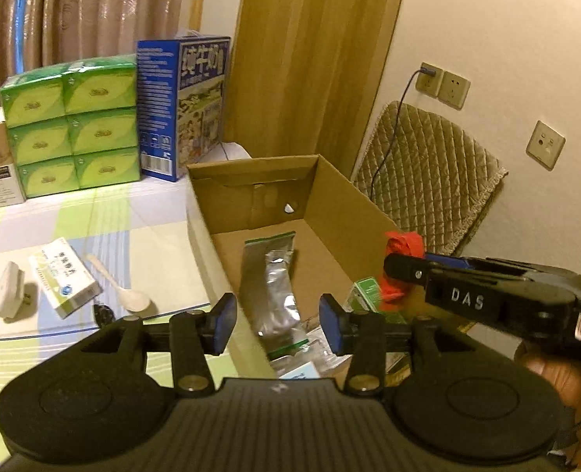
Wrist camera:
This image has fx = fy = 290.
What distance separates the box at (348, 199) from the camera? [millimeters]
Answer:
408 millimeters
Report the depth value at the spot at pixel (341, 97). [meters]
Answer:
0.802 meters
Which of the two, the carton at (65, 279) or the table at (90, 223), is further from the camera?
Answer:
the table
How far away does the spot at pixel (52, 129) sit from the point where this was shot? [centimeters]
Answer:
35.8 centimeters
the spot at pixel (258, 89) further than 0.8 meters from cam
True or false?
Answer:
false
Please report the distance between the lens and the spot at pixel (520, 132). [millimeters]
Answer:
501 millimeters
